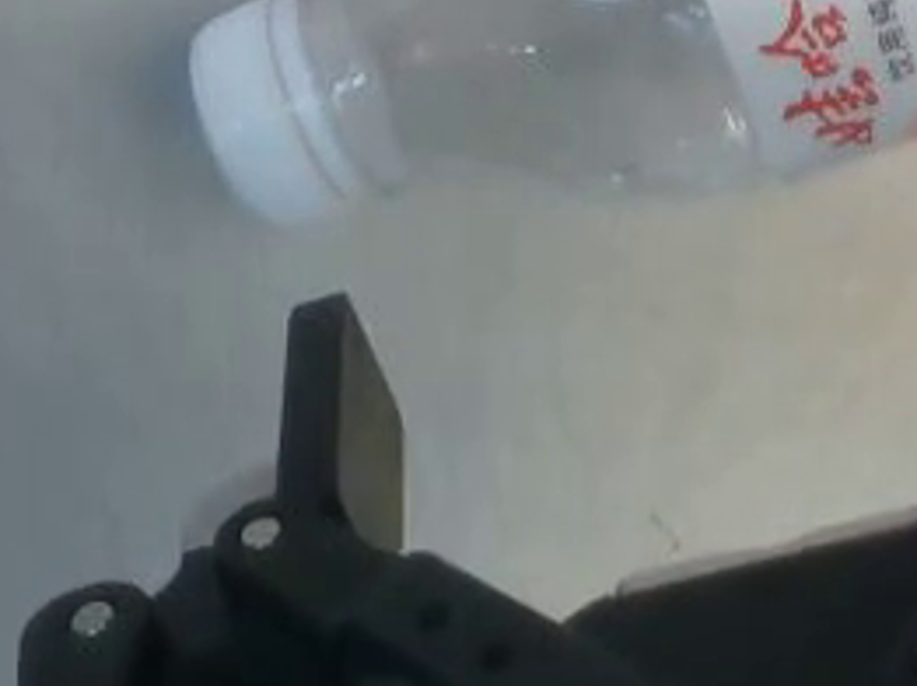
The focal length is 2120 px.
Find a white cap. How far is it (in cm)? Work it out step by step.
Location: (267, 110)
Edges: (233, 13), (310, 223)
Span in pixels = sqrt((310 - 233)^2 + (223 - 13)^2) = 224 px
Actual span ≈ 3.1 cm
Distance = focal length * actual span / span in pixels = 2120 * 3.1 / 224 = 29.3 cm
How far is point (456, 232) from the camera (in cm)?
35.6
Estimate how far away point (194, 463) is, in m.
0.386
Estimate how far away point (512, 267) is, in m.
0.361
